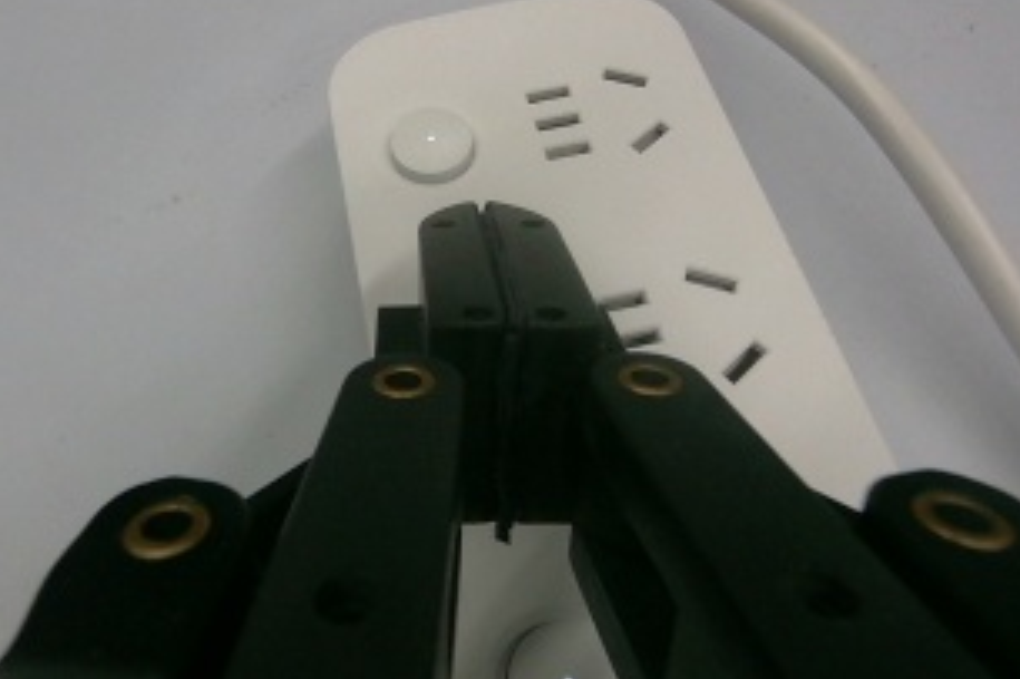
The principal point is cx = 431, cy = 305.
**What translation vector, in inches, points from the camera to the power strip? Axes: x right, y down, z forward.**
[0.8, -1.5, 5.4]

**Output the position of the round button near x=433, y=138 relative to the camera: x, y, z in inches, axes x right, y down, z forward.**
[0.0, -1.2, 5.1]

